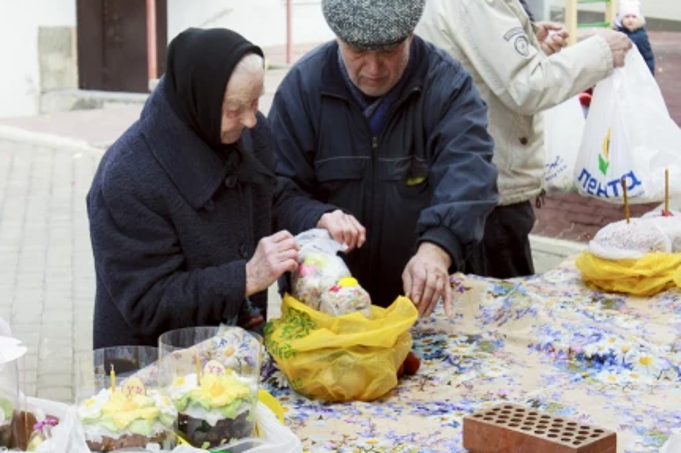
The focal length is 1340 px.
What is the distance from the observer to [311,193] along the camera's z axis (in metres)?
3.83

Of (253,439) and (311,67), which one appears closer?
(253,439)

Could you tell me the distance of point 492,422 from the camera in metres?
2.82

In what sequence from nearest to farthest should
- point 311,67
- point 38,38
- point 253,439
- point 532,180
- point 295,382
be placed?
point 253,439 → point 295,382 → point 311,67 → point 532,180 → point 38,38

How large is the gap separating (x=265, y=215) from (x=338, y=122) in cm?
42

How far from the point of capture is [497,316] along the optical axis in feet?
12.5

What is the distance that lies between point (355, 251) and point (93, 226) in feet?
3.08

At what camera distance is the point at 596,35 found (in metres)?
4.45

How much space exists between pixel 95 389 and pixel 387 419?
728 mm

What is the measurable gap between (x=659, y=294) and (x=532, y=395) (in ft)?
3.29

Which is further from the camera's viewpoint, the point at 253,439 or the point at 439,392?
the point at 439,392

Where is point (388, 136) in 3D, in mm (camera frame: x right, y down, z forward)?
(133, -248, 3702)

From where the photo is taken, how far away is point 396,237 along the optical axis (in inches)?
149

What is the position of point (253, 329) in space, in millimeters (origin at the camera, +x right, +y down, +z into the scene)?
(-219, 256, 3372)

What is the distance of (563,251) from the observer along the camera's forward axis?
721cm

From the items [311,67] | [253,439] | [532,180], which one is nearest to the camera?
[253,439]

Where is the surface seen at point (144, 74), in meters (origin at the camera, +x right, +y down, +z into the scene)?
(-2.35, -1.82, 16.15)

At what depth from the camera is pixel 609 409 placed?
317 cm

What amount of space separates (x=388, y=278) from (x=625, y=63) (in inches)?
57.4

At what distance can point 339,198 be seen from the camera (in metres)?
3.79

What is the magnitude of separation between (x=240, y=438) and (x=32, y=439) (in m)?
0.43

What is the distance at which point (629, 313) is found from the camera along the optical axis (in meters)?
3.94
